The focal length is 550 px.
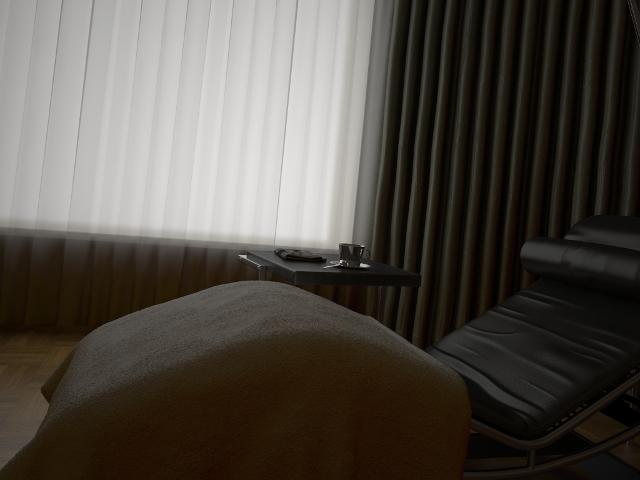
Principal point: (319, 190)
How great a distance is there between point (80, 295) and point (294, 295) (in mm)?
1655

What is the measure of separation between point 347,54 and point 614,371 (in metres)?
2.14

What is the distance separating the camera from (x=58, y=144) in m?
2.59

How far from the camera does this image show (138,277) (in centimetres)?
268

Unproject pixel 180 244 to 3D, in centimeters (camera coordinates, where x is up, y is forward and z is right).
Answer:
(-27, 274, -69)

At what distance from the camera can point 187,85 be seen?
275 centimetres

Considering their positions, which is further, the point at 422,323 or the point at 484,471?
the point at 422,323

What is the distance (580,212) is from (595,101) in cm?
51

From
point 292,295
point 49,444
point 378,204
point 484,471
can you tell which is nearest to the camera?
point 49,444

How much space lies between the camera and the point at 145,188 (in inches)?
106

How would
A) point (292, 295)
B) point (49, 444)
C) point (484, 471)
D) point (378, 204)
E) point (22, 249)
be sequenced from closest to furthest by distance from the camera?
point (49, 444), point (484, 471), point (292, 295), point (22, 249), point (378, 204)

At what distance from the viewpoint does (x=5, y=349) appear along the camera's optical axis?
2306 millimetres

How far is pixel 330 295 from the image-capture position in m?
2.96

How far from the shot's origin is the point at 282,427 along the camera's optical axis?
3.29 ft

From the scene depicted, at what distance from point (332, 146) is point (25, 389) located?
1787 millimetres

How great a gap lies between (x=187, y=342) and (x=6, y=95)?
1.98 m

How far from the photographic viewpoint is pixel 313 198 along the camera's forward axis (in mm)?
2970

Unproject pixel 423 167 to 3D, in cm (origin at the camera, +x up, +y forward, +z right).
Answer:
(12, 283, 53)

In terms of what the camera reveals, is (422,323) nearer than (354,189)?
Yes

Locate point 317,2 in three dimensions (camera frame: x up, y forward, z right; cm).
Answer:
(100, 294, -1)

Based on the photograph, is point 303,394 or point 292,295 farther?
point 292,295

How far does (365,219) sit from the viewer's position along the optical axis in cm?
304

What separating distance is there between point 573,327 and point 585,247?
239 mm
